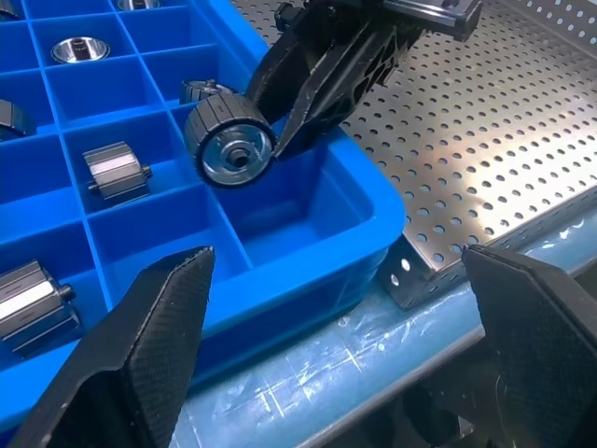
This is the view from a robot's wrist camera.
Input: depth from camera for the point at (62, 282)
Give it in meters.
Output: The point at (62, 282) has a depth from the camera of 0.173 m.
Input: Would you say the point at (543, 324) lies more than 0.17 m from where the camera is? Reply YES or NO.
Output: NO
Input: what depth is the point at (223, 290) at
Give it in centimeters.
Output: The point at (223, 290) has a depth from the camera of 12.2 cm.
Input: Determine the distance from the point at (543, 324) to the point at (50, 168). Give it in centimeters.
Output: As the crow flies, the point at (543, 324) to the point at (50, 168) is 22.2 cm.
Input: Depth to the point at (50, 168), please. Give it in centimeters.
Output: The point at (50, 168) is at a depth of 19.2 cm.
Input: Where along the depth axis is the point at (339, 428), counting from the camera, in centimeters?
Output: The point at (339, 428) is at a depth of 16.2 cm.
